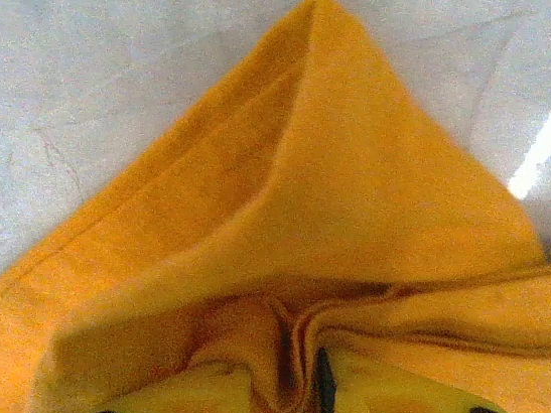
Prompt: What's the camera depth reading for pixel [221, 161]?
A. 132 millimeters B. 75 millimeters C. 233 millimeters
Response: B

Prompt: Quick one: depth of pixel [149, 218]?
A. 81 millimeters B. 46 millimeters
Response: A

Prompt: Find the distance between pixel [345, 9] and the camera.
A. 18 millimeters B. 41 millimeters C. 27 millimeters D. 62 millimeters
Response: D

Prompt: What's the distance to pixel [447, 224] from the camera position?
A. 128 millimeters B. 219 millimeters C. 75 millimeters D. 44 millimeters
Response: C

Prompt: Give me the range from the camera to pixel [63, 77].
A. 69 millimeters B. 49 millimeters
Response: A

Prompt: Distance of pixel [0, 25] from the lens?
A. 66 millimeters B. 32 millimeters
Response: A

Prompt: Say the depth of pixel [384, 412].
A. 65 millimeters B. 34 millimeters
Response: A

